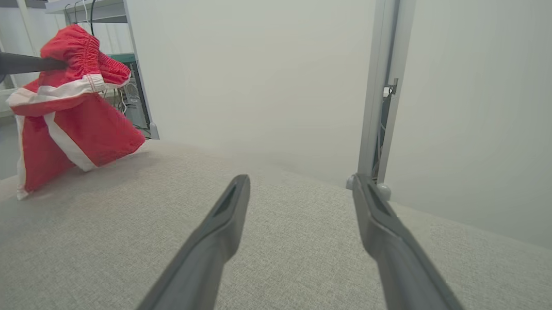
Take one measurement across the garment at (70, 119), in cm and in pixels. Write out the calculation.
Real span: about 19.2 cm
Edges: (53, 37), (81, 169)
Span in the image = sqrt((81 - 53)^2 + (169 - 37)^2) = 135 px
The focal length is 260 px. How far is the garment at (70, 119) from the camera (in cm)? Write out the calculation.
Distance = focal length * real span / span in the image = 260 * 19.2 / 135 = 37.0 cm
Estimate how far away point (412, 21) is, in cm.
48.3
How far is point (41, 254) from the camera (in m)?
0.244
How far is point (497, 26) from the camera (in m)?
0.417
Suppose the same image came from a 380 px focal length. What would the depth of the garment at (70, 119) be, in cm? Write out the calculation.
Distance = focal length * real span / span in the image = 380 * 19.2 / 135 = 54.0 cm
